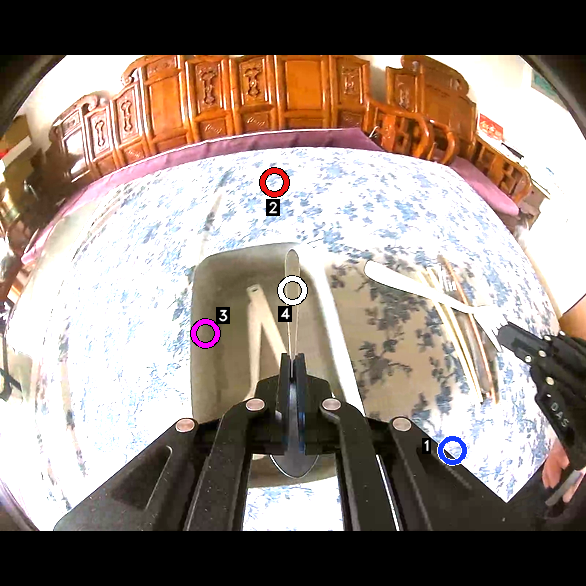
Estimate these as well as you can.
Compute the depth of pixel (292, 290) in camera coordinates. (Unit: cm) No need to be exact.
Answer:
Close to 15 centimeters.
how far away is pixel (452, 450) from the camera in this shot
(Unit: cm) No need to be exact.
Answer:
15 centimeters.
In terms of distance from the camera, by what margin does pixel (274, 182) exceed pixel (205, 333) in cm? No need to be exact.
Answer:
I'd say 18 centimeters.
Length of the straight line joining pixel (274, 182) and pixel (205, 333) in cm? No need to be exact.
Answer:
My estimate is 31 centimeters.
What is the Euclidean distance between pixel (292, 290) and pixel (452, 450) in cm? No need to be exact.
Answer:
23 centimeters or so.
